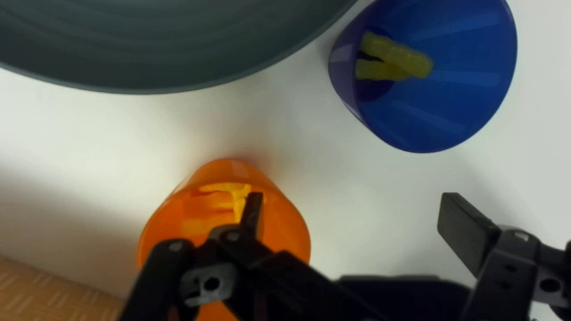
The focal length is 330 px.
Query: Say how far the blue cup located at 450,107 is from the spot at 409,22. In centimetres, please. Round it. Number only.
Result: 5
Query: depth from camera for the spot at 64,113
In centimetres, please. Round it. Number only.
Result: 19
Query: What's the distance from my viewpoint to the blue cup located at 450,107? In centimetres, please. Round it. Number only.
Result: 17
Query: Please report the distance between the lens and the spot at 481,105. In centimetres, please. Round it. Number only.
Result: 16
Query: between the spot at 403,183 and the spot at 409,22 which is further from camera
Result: spot at 403,183
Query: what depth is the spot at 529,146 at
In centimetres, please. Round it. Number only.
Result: 25
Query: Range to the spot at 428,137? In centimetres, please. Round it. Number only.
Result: 16
